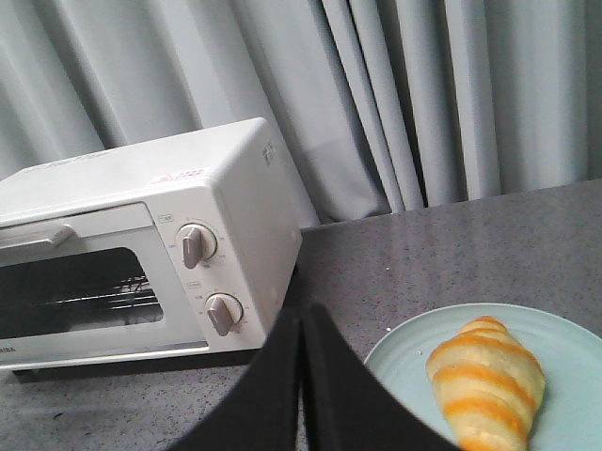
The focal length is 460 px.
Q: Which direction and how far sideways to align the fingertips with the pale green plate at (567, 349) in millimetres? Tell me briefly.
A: Roughly 216 millimeters right.
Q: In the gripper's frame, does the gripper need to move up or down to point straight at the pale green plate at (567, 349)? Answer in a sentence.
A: Go down.
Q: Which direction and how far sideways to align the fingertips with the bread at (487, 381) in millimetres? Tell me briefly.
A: Roughly 131 millimeters right.
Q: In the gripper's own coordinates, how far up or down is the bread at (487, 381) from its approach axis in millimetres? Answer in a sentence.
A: That's 154 millimeters down, gripper frame.
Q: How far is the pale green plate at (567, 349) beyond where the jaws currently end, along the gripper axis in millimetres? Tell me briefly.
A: 214 millimeters from the fingertips.
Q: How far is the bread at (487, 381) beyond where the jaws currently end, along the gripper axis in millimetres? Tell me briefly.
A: Close to 166 millimeters.
